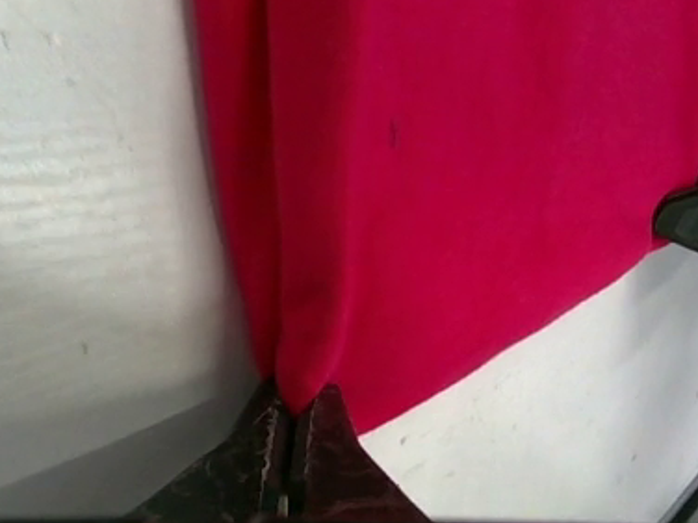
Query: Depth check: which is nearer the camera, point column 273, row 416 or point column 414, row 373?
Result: Pretty sure it's point column 273, row 416.
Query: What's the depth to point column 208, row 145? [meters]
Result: Somewhere near 0.121 m.
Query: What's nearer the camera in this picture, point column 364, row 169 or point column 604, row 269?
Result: Point column 364, row 169 is closer.
